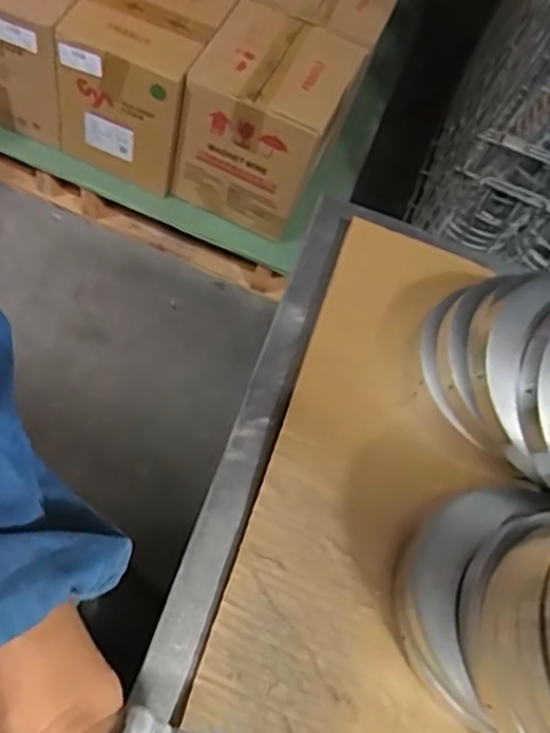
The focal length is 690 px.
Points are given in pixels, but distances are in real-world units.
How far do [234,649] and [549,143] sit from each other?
933 millimetres

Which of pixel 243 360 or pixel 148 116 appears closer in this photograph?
pixel 148 116

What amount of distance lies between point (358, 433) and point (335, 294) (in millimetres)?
112

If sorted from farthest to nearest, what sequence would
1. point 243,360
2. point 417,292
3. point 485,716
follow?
1. point 243,360
2. point 417,292
3. point 485,716

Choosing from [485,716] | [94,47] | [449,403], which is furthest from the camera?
[94,47]

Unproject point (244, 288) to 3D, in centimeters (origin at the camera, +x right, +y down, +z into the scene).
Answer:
(-6.4, -15.0, 130.6)

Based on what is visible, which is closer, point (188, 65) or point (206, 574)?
point (206, 574)

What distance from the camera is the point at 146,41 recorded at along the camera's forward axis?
1025 mm

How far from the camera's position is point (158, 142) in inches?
44.26

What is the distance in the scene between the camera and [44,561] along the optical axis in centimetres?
26.8

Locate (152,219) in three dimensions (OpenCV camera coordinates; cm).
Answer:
(-23.2, -27.6, 126.3)

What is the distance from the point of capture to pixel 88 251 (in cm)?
126.7

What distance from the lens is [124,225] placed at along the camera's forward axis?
1287 mm

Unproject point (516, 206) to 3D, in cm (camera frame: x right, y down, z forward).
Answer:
(36.5, -25.1, 112.7)

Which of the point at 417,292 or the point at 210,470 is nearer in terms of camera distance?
the point at 417,292

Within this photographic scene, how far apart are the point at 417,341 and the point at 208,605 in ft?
0.744

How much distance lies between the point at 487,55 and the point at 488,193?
38.9cm

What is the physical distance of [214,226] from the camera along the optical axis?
123.8cm

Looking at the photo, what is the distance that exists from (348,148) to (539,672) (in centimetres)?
125.7

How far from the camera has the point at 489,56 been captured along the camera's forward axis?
134.3 centimetres

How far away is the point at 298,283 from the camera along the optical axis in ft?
1.709

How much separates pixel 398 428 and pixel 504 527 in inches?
3.44

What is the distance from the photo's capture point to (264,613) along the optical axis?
16.21 inches
